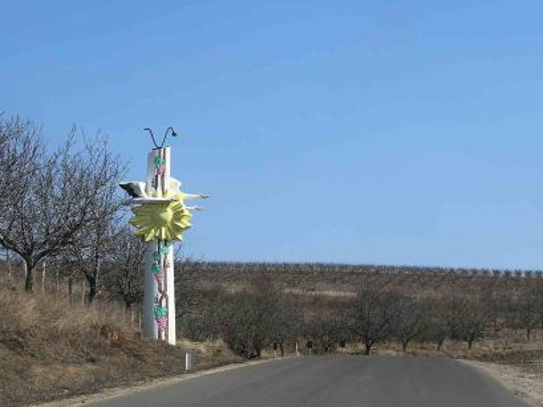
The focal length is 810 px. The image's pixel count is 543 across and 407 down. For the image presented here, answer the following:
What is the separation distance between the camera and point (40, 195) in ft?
104

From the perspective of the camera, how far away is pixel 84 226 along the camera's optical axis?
32518 millimetres

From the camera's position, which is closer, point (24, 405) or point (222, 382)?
point (24, 405)

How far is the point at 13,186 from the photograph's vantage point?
2691 centimetres

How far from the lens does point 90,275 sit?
123 ft

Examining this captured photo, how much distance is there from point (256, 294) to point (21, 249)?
33582mm

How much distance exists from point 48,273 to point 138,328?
690 cm

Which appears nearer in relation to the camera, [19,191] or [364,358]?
[19,191]

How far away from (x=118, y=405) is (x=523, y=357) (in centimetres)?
6149

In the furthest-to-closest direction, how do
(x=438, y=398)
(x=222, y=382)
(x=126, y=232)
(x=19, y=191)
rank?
(x=126, y=232) > (x=19, y=191) > (x=222, y=382) > (x=438, y=398)

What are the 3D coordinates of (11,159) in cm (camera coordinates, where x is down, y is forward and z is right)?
(-141, 2604, -837)

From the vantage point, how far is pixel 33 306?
25.0m

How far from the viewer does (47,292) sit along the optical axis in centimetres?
3090

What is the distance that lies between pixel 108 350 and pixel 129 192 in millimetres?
8813

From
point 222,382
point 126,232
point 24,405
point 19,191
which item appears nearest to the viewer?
point 24,405

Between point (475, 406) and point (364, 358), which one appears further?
point (364, 358)

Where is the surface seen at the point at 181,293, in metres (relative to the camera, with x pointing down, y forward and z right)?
(5.40, 48.36, -5.40)

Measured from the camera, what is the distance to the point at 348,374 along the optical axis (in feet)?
87.2

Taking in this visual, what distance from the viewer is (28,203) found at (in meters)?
30.9

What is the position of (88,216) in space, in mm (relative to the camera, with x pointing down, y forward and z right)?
(543, 33081, -7494)

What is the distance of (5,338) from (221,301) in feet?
114

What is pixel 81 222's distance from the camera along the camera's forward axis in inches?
1245

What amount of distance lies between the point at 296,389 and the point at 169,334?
49.8 feet
